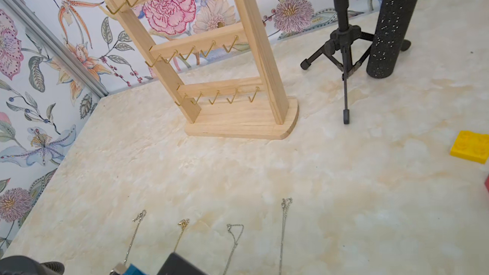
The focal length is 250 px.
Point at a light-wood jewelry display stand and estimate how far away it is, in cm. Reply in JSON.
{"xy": [249, 116], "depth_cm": 49.6}
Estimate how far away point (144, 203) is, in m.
0.518
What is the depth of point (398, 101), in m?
0.379
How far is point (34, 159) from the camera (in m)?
0.788
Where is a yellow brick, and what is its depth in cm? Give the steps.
Pixel: (472, 144)
Endpoints: (469, 159), (476, 133)
Span in pixels = √((476 - 469)² + (159 - 133)²) = 27 px
Real span ≈ 3.2 cm
Distance = focal length × real span / span in pixels = 250 × 3.2 / 27 = 29.6 cm
